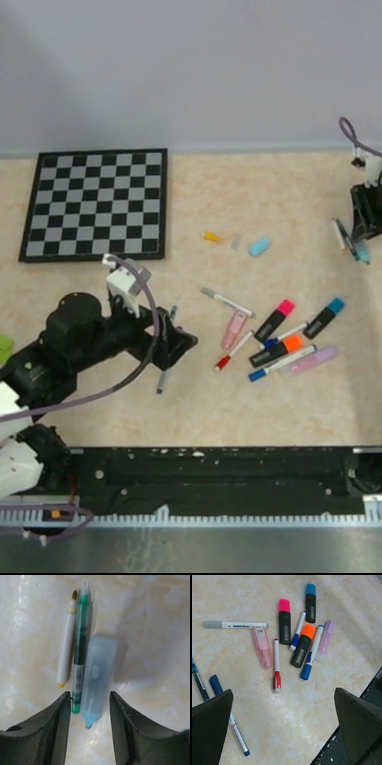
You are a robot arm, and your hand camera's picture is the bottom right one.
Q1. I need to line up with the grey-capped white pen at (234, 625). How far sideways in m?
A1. left 0.095

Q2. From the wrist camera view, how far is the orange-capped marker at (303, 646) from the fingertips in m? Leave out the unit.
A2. 0.230

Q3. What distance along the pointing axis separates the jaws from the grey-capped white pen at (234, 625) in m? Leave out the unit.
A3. 0.193

